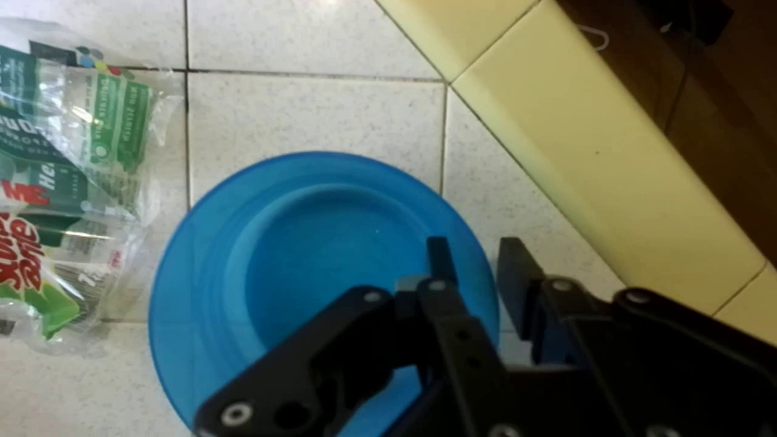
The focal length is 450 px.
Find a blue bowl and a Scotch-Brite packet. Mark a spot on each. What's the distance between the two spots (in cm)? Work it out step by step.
Blue bowl: pixel (314, 225), depth ≈ 18.7 cm
Scotch-Brite packet: pixel (85, 116), depth ≈ 17.7 cm
Offset across the image ≈ 9.9 cm
Depth offset = 18.7 - 17.7 = 1.0 cm
Total distance = sqrt(offset across the image^2 + depth offset^2) = sqrt(9.9^2 + 1.0^2) = 10.0 cm
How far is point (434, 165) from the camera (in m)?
0.194
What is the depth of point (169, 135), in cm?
18.9
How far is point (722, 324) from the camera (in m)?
0.109
